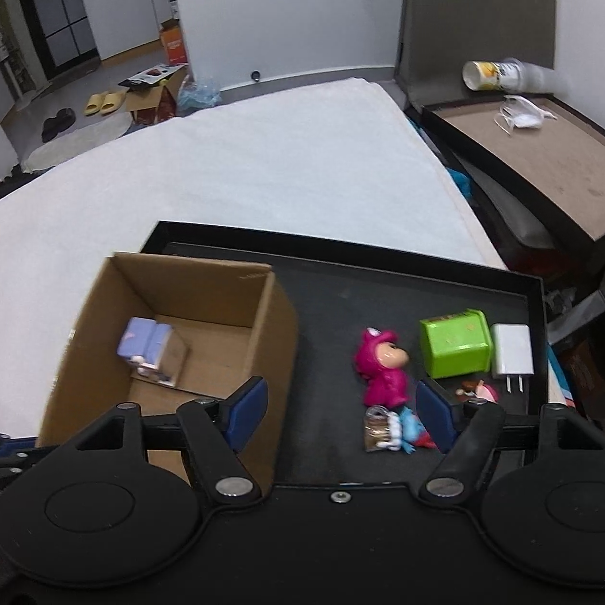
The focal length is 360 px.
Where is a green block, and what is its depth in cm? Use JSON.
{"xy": [458, 348], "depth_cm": 26.7}
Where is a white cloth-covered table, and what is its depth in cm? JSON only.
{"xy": [235, 173], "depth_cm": 44.7}
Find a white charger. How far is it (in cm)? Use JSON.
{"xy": [512, 351], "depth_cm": 29.3}
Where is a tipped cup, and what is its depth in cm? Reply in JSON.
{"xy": [489, 74], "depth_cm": 56.2}
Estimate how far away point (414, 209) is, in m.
0.405
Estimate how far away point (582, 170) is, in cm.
50.1
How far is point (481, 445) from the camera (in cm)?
7.1
